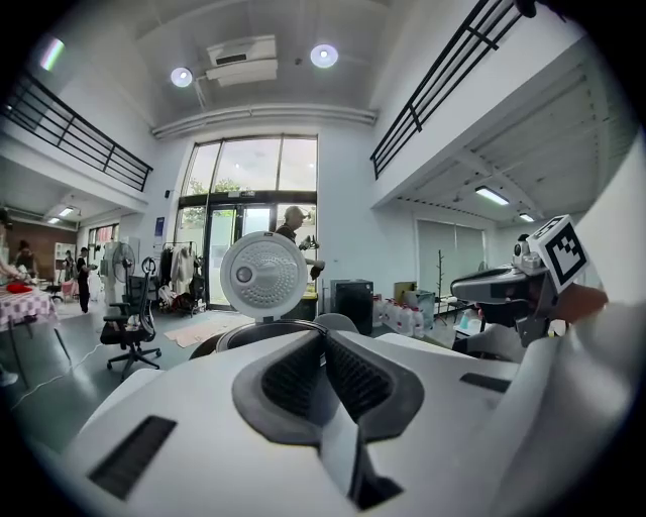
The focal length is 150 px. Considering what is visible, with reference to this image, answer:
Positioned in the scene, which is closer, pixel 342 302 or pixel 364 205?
pixel 342 302

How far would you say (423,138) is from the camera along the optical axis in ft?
5.244

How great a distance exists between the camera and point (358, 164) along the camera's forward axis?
361.3 centimetres

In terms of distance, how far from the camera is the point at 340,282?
266.2 cm

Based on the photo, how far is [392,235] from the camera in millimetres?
3621

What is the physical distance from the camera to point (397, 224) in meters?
3.653

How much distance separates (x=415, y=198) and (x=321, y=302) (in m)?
3.469

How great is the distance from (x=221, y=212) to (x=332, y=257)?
2.959m

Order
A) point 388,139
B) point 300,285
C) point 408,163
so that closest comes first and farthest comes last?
1. point 300,285
2. point 408,163
3. point 388,139

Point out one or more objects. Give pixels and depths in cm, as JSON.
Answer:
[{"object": "lid", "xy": [264, 276], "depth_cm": 49.2}]

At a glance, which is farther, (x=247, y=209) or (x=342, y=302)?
(x=247, y=209)

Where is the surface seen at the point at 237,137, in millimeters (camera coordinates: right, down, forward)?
(-2463, -3511, 3523)

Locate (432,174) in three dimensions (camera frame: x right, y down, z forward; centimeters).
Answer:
(200.2, -150.3, 223.6)

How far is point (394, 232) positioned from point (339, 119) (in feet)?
11.535

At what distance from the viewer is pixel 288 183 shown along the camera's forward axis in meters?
3.641

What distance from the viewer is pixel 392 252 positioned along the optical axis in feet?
11.823

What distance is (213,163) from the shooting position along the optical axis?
11.238ft

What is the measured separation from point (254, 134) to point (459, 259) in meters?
7.247
